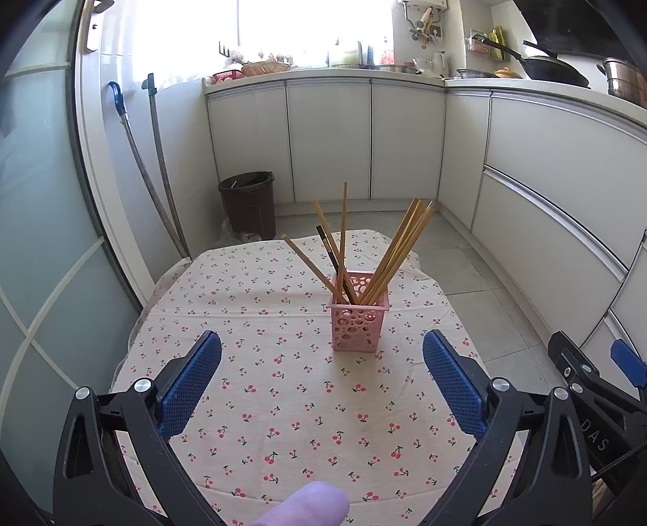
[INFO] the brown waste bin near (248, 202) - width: 0.226 m
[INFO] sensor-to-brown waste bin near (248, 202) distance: 0.984 m
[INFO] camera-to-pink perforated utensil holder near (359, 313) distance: 0.310 m
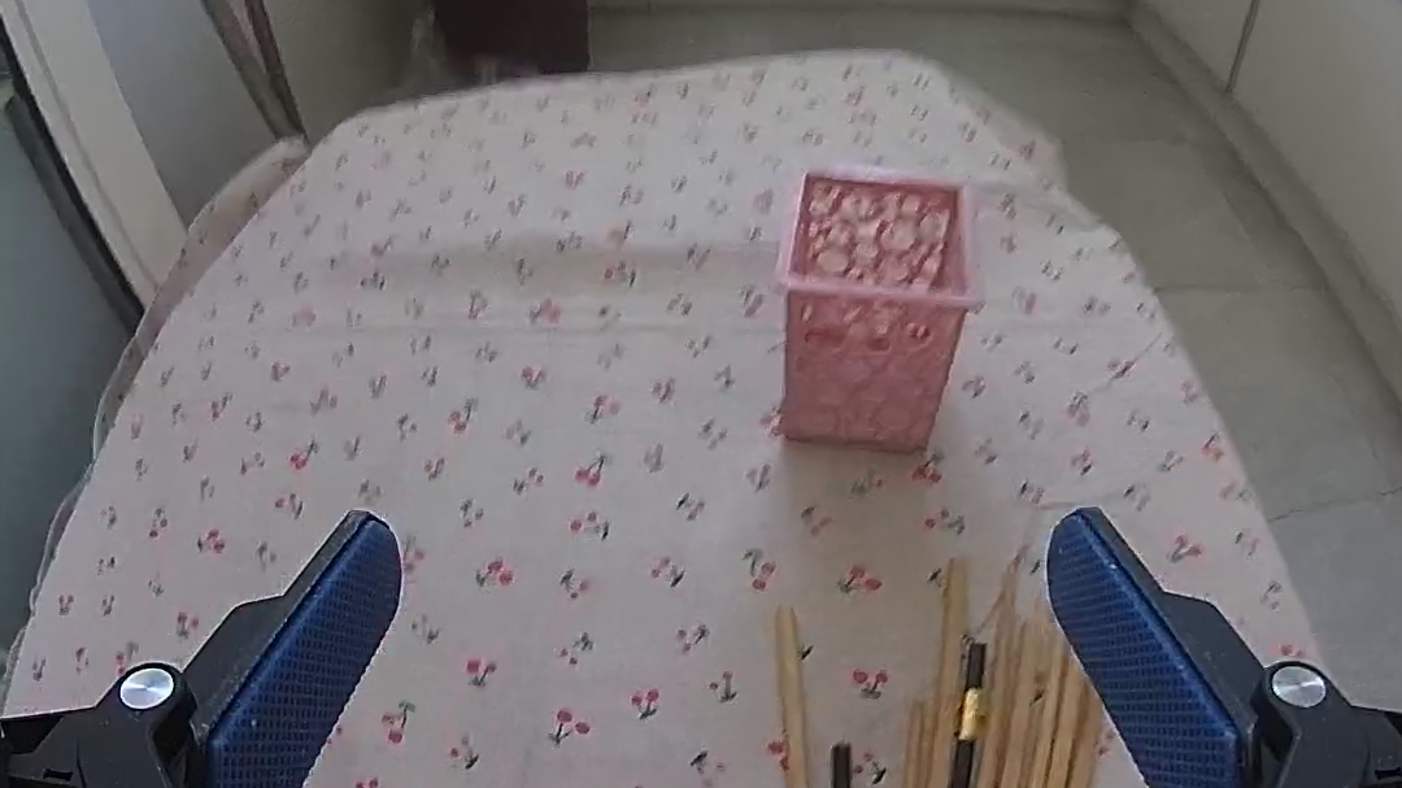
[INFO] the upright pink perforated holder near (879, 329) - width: 0.068 m
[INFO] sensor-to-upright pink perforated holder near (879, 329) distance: 0.300 m
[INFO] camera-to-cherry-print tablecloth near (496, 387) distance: 0.387 m
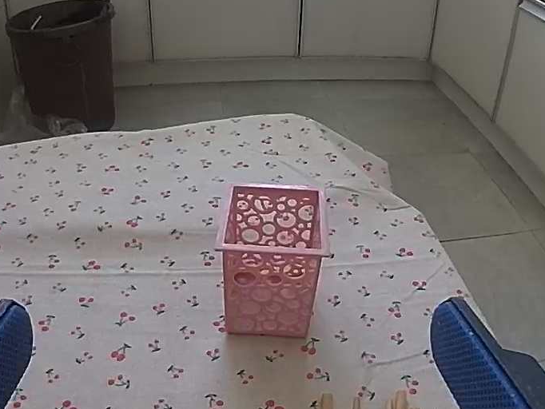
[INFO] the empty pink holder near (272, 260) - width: 0.069 m
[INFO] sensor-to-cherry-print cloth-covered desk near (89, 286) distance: 0.427 m
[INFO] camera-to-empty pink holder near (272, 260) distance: 0.332 m
